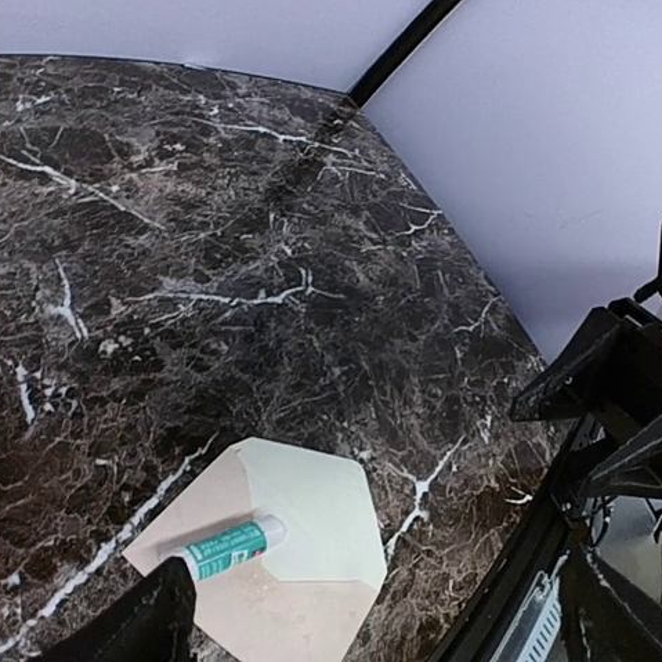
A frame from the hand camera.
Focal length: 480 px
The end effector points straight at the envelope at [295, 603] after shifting 5 centimetres left and 19 centimetres down.
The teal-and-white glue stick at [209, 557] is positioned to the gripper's left.
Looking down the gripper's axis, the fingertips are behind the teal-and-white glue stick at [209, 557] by 11 centimetres.
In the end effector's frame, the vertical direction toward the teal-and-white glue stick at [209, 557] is down.
